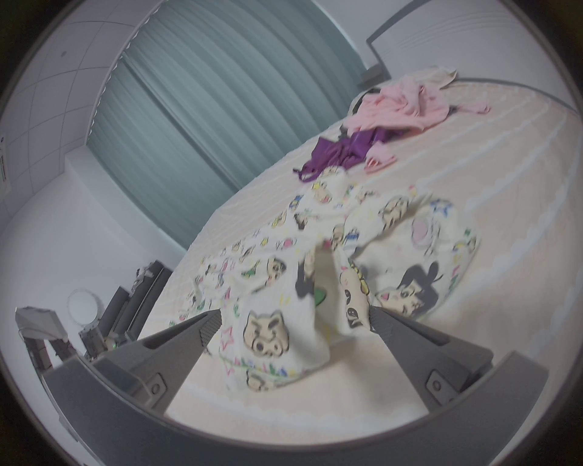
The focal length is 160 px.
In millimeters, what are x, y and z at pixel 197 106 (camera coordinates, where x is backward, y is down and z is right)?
(-1114, -1213, -894)

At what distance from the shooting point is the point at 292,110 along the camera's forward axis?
1.173 metres

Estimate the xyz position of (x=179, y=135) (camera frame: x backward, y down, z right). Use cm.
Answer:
(-125.6, -101.8, -115.8)

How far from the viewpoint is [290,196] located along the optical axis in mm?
451

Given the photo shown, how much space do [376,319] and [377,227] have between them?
11.4 cm

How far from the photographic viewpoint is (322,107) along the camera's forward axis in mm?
1147

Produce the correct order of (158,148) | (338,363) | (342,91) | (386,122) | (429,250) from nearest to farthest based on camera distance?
(338,363) → (429,250) → (386,122) → (342,91) → (158,148)

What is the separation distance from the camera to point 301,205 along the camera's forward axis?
0.315 metres

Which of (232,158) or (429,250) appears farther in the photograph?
(232,158)

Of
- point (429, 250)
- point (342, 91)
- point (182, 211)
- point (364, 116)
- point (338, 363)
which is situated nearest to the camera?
point (338, 363)

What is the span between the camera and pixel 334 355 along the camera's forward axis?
4.19 inches

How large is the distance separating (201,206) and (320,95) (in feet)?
5.784

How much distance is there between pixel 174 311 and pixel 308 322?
0.549 m

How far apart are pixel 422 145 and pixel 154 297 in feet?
8.812

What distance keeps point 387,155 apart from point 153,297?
8.560 feet

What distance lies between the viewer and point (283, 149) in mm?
1383

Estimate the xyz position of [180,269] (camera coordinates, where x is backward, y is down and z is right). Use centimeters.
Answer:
(-75.8, 20.4, -61.5)

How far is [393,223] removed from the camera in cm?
15.7

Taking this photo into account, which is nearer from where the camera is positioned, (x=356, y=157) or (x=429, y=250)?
(x=429, y=250)

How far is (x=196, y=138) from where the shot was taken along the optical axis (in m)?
1.300

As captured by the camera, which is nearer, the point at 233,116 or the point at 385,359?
the point at 385,359

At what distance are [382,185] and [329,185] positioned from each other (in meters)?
0.090

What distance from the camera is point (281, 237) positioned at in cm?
30.3
